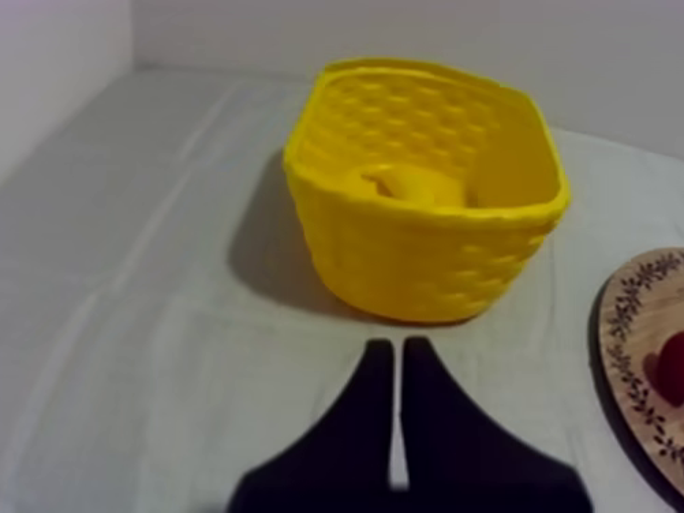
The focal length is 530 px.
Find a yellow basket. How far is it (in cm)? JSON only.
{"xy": [423, 266], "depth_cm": 34.4}
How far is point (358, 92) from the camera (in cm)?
47.1
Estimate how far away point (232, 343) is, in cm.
35.1
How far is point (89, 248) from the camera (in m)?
0.40
